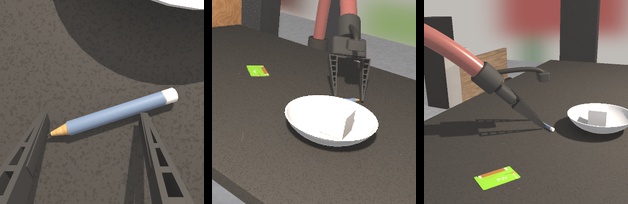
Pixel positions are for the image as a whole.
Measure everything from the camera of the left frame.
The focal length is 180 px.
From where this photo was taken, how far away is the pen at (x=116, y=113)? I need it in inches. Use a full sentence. The distance from the camera to the pen at (x=116, y=113) is 5.0 in.
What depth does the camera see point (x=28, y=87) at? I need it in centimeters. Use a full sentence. From where the picture was taken, point (x=28, y=87) is about 14.1 cm away.
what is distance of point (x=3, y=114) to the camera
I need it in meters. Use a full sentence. From the lens, point (x=3, y=114) is about 0.140 m away.
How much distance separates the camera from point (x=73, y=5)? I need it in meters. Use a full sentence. Measured from the camera, point (x=73, y=5) is 0.144 m away.
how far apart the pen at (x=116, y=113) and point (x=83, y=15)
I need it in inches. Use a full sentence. The actual distance between the pen at (x=116, y=113) and point (x=83, y=15) is close to 3.3 in.
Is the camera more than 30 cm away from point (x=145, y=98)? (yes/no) no
